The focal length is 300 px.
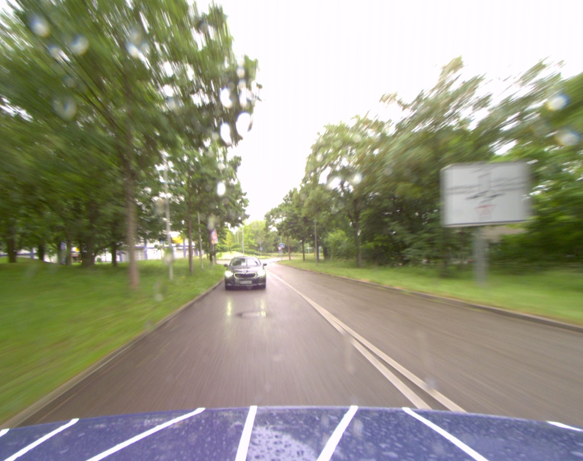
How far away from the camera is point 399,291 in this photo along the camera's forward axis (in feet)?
38.7

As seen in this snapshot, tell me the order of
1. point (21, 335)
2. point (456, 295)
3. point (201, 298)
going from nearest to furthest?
point (21, 335), point (456, 295), point (201, 298)

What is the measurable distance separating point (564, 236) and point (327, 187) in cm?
1556

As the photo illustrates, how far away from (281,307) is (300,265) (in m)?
23.4

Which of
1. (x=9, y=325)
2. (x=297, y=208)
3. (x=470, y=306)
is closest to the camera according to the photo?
(x=9, y=325)

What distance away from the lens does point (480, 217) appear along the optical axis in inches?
421

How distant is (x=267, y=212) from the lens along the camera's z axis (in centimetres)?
5978

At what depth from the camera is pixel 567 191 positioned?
14927 millimetres

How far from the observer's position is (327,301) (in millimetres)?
9800

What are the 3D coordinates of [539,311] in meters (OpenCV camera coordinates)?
(5.19, 1.75, 6.94)

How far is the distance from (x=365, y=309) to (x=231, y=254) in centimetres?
6239

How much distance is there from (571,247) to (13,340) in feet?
90.0

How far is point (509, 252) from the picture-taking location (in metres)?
22.3

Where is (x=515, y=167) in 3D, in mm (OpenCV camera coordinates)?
(7058, -1941, 10835)

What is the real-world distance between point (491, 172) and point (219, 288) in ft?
38.1

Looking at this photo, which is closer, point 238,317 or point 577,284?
point 238,317

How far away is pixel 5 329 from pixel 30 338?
96cm

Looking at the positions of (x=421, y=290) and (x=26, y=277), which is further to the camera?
(x=26, y=277)

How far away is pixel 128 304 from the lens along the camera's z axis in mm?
7718

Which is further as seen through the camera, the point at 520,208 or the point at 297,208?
the point at 297,208

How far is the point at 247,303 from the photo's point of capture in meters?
9.67

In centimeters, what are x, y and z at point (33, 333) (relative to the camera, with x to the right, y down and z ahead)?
(-499, 196, 500)

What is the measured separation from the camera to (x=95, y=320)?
635 cm
